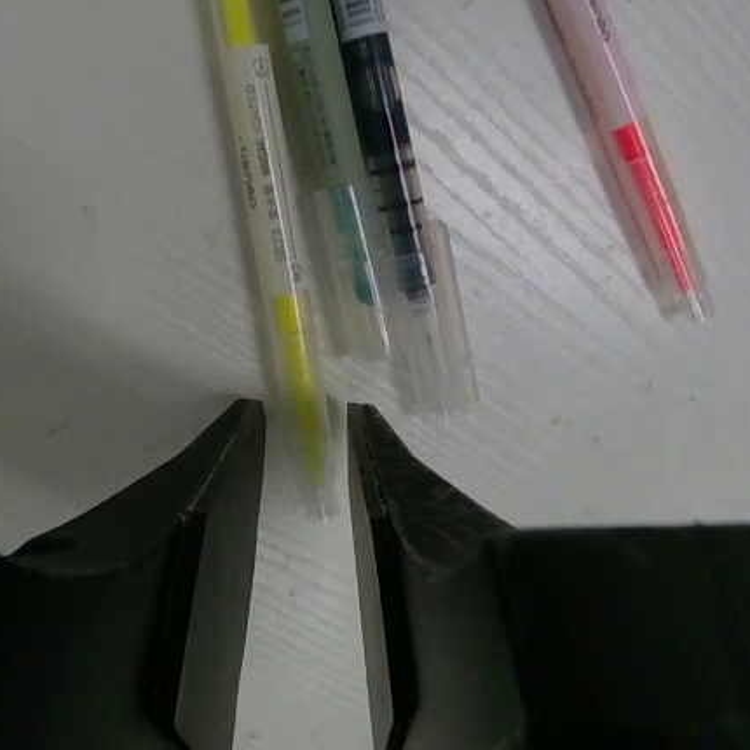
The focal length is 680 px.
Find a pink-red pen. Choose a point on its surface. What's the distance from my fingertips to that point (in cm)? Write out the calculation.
Where the fingertips would meet: at (302, 415), depth: about 14.9 cm
Pink-red pen: at (613, 107), depth: about 15.3 cm
Forward = object depth - fingertip depth = 15.3 - 14.9 = 0.4 cm
Right of the fingertips: about 7.0 cm
Down from the fingertips: about -6.9 cm
Distance = sqrt(forward^2 + right^2 + down^2) = sqrt(0.4^2 + 7.0^2 + (-6.9)^2) = 9.8 cm
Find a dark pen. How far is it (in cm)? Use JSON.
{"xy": [377, 142], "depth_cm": 13.8}
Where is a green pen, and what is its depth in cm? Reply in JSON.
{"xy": [321, 122], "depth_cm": 13.5}
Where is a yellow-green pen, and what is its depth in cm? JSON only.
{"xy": [264, 175], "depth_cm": 13.9}
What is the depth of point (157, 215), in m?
0.137
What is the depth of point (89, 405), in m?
0.142
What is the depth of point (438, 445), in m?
0.164
